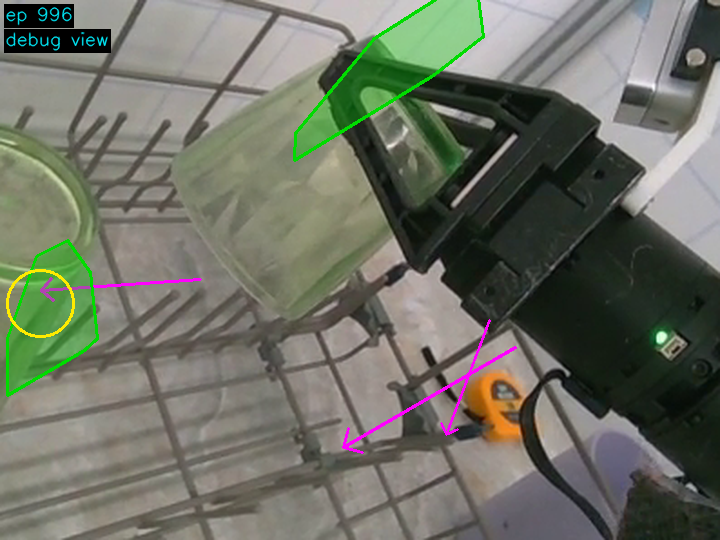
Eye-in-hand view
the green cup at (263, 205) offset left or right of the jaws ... left by 0.2 inches
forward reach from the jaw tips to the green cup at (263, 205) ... 7.1 inches
